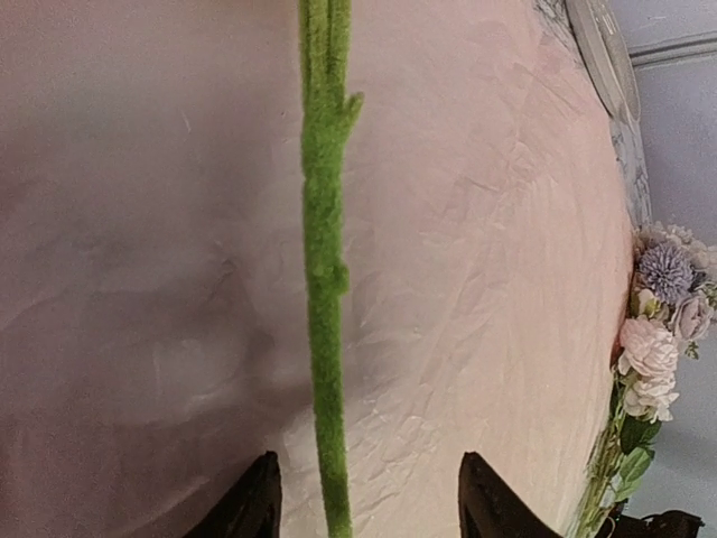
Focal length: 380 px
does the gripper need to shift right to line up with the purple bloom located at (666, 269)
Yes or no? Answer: Yes
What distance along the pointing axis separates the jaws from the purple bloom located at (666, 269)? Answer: About 0.227 m
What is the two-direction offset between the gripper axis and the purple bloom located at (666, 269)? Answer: Right by 0.316 m, down by 0.037 m
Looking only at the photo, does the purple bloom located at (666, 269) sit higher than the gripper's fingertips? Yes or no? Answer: Yes
